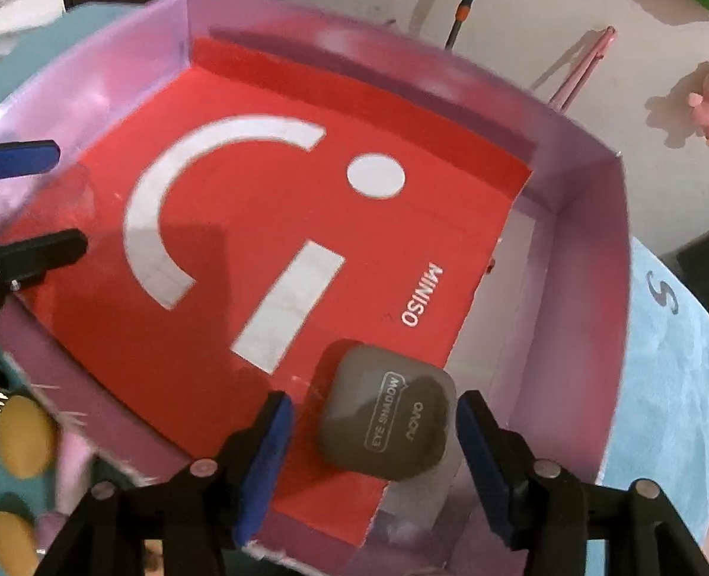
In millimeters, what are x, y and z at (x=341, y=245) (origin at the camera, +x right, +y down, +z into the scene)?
(-7, -21, 177)

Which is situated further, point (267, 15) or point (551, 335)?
point (267, 15)

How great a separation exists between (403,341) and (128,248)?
0.472ft

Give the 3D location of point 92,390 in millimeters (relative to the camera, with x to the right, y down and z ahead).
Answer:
(-111, 41, 119)

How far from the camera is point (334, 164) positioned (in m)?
0.199

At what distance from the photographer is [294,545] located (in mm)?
96

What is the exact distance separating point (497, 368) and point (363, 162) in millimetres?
133

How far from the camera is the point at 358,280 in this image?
16.9 cm

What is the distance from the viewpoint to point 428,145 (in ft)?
0.664

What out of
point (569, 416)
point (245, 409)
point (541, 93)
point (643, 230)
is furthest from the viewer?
point (643, 230)

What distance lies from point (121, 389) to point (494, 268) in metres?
0.193

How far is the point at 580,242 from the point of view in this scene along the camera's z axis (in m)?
0.164

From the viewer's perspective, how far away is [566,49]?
0.751 metres

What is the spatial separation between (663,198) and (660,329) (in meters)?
1.155

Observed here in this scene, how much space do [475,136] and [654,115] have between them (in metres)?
1.083

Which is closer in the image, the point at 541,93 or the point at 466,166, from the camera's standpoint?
the point at 466,166

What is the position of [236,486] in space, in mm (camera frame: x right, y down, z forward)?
(-27, 44, 70)

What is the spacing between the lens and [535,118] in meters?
0.166

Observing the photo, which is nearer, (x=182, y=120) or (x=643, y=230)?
(x=182, y=120)

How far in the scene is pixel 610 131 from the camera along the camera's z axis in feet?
2.846

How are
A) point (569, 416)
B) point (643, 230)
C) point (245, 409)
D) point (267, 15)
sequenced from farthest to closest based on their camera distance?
point (643, 230) > point (267, 15) > point (245, 409) > point (569, 416)

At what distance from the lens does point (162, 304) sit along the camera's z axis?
0.493 ft

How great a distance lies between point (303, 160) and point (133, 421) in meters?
0.159
